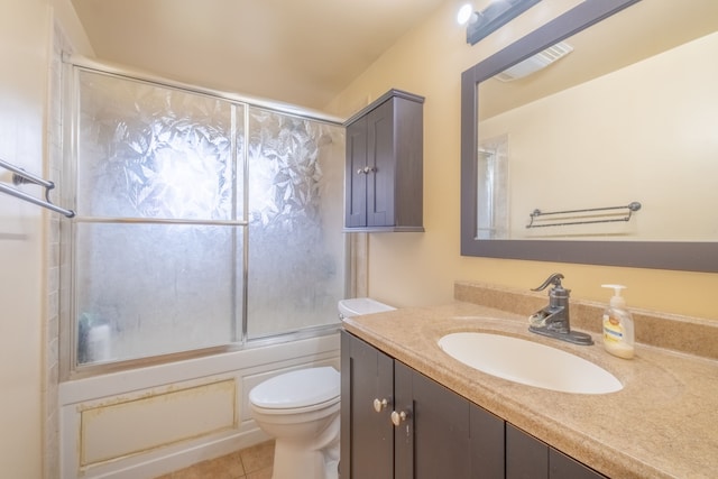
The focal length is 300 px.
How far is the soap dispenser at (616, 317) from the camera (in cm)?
69.2
